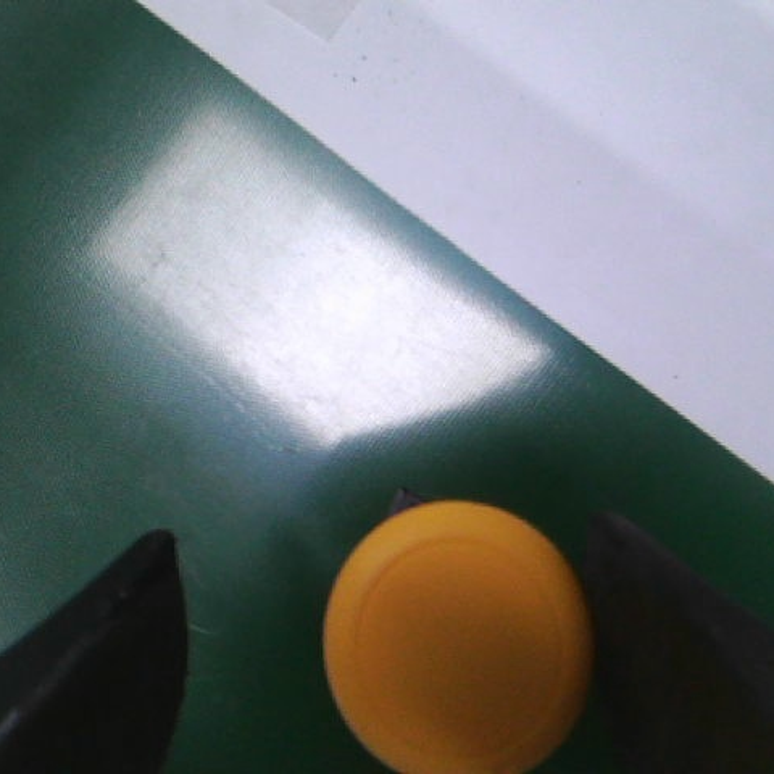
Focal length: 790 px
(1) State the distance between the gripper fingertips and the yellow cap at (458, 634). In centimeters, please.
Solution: 1.2 centimeters.
